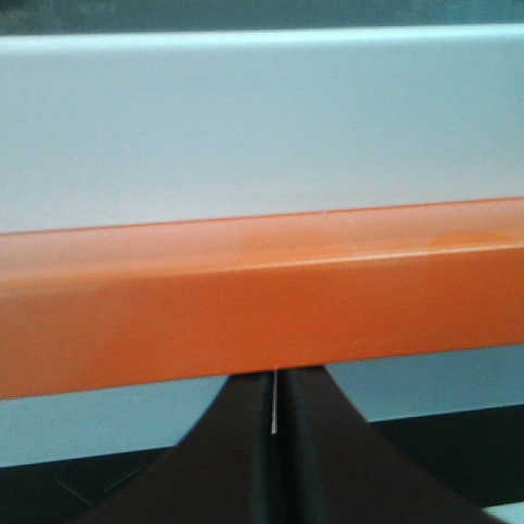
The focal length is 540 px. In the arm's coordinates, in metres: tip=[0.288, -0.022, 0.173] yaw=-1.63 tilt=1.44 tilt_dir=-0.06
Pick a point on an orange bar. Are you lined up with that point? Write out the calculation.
Orange bar: pixel (55, 311)
Where the gripper would land if lowered straight down: (278, 375)
Gap right in the picture ≈ -0.037 m
Gap up in the picture ≈ -0.017 m (as if seen from straight overhead; perspective puts the point's pixel above the landing spot)
Picture right, in the arm's axes = (cos(yaw), sin(yaw)) = (cos(-1.63), sin(-1.63)) = (-0.059, -0.998)
Picture up, in the arm's axes = (-sin(yaw), cos(yaw)) = (0.998, -0.059)
Move = gap right * picture right + gap up * picture up = -0.037 * (-0.059, -0.998) + (-0.017) * (0.998, -0.059) = (-0.015, 0.038) m
Goal = tip + move = (0.288, -0.022) + (-0.015, 0.038) = (0.273, 0.016) m
Distance to move = sqrt((-0.015)^2 + 0.038^2) = 0.041 m
Lined up (within 0.02 m)? 0.041 >= 0.02, so no
